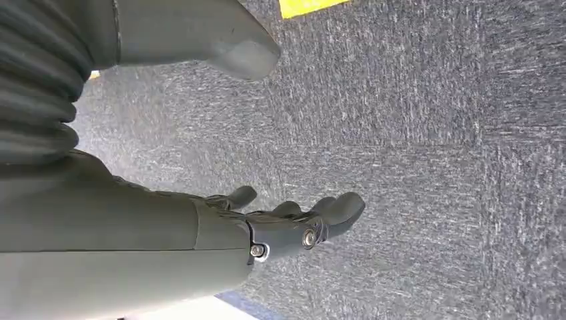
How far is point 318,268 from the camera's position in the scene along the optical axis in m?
0.884

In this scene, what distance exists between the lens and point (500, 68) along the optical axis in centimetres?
46.1

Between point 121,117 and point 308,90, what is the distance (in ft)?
3.167

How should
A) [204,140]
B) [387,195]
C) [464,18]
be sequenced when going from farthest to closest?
[204,140] > [387,195] > [464,18]

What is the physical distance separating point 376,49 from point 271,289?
2.916 ft

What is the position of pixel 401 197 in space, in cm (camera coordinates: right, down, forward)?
(26.4, 8.0, 64.4)

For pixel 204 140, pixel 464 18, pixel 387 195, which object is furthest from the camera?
pixel 204 140

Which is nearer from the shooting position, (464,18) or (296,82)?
(464,18)

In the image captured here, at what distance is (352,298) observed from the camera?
0.850 m

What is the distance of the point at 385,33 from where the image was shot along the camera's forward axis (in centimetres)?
53.9

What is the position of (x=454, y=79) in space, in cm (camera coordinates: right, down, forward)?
(30.1, -14.5, 50.3)

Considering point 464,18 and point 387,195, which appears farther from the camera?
point 387,195

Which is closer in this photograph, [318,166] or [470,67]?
[470,67]

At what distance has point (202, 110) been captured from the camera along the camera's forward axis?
923 mm

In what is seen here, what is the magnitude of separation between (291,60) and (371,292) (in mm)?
654

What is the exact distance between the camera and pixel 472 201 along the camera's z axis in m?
0.560

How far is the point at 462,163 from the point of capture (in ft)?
1.785

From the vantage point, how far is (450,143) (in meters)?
0.544

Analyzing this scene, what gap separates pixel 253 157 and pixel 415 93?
1.578 feet

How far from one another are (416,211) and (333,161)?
8.56 inches

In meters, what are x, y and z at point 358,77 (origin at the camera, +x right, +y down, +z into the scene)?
(0.156, -0.176, 0.598)

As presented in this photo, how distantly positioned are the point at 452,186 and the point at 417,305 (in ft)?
1.148

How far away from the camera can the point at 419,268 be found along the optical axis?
2.241 feet
